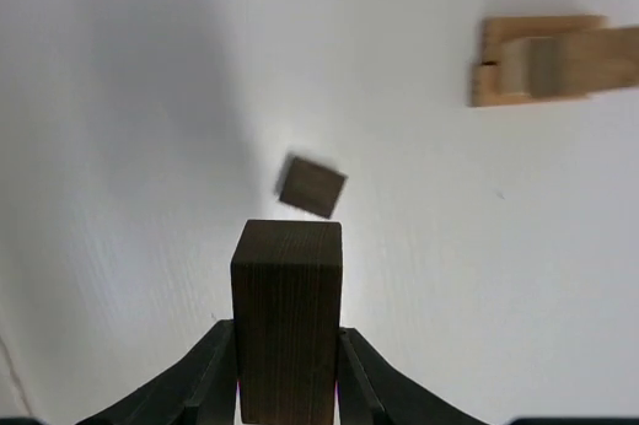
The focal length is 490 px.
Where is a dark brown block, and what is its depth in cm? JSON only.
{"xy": [286, 265], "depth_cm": 12.4}
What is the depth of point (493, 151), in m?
0.322
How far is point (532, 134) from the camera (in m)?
0.322
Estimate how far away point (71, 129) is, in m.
0.289
